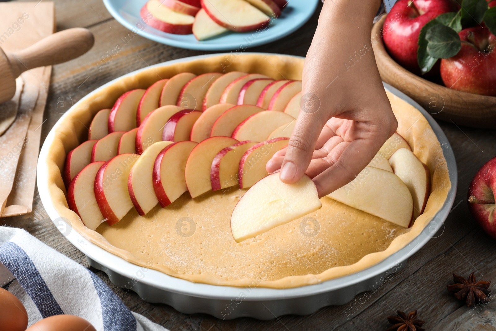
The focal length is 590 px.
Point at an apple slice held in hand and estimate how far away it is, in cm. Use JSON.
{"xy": [272, 206], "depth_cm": 38.5}
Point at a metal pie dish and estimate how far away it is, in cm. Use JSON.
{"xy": [251, 295], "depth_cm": 34.6}
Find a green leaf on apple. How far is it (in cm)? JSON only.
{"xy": [442, 42], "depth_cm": 46.3}
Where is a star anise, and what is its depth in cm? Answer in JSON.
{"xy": [470, 290], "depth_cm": 37.4}
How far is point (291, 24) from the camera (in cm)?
57.6
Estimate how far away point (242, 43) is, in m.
0.550
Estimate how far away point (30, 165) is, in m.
0.473
